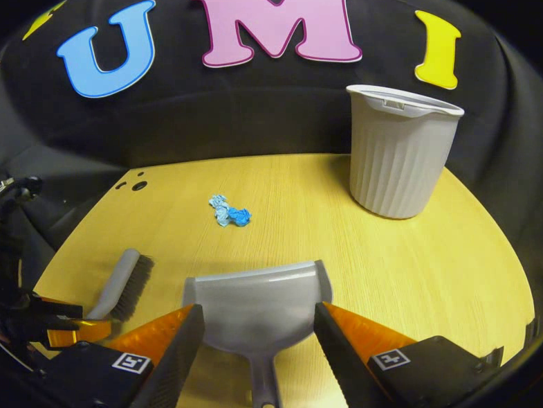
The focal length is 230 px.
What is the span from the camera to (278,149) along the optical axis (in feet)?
2.00

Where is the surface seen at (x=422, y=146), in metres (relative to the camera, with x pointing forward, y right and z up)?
(0.271, 0.234, 0.101)

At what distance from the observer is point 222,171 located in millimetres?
589

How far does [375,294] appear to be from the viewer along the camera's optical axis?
10.15 inches

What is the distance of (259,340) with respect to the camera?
8.36 inches

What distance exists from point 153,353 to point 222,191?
1.483 ft

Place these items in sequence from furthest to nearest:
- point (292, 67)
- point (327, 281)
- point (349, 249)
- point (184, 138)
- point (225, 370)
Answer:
point (184, 138), point (292, 67), point (349, 249), point (327, 281), point (225, 370)

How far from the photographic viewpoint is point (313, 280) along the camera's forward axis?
28.1 centimetres

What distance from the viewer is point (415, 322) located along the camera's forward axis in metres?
0.21

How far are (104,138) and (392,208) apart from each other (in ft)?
2.65

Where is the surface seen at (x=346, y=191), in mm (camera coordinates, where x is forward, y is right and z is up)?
(466, 164, 32)

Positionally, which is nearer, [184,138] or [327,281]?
[327,281]

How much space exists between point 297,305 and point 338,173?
1.264ft

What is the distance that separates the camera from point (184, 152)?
24.08 inches

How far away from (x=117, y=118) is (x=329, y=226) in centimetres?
64.8

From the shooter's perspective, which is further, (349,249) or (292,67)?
(292,67)

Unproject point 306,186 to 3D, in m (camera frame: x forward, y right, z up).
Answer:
(0.493, 0.080, 0.044)

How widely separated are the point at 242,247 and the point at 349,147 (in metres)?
0.46

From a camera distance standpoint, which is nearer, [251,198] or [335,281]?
[335,281]

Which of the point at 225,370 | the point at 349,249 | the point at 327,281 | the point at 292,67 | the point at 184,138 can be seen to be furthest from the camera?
the point at 184,138

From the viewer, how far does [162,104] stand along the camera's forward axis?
479 mm

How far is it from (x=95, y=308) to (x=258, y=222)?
32.3 cm

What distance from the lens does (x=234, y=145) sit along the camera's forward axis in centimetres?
59.8
